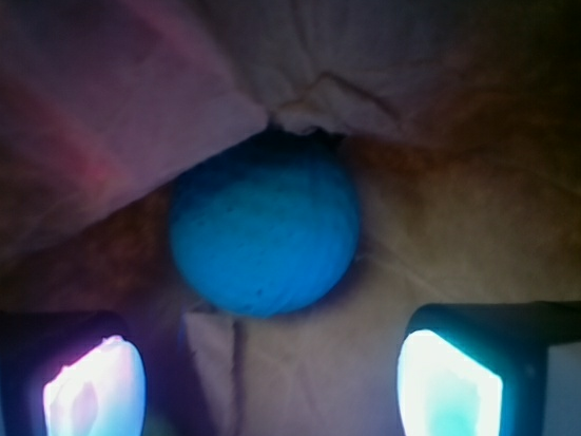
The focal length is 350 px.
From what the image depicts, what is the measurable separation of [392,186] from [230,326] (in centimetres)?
5.1

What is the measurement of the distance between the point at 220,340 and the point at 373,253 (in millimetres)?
42

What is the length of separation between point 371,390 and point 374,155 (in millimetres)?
53

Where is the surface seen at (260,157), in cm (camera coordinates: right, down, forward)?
(-0.6, -1.1, 6.6)

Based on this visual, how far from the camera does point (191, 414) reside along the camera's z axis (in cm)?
7.3

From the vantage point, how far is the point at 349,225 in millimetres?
71

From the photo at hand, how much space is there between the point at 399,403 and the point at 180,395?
4.7 cm

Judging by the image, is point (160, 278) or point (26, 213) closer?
point (26, 213)

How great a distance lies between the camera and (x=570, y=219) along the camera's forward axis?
73 mm

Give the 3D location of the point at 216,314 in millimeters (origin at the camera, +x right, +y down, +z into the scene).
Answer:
(-17, 22, 78)

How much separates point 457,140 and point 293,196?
0.115ft

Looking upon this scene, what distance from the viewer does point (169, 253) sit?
0.308 ft

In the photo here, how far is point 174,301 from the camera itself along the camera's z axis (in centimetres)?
8.9

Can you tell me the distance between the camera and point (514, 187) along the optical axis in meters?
0.077

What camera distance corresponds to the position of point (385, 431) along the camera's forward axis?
6.9 cm

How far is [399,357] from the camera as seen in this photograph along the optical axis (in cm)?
7.7

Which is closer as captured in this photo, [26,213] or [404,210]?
[26,213]

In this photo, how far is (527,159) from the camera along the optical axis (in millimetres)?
71

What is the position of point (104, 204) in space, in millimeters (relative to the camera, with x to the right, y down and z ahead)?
(-32, -2, 58)

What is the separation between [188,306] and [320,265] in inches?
1.54
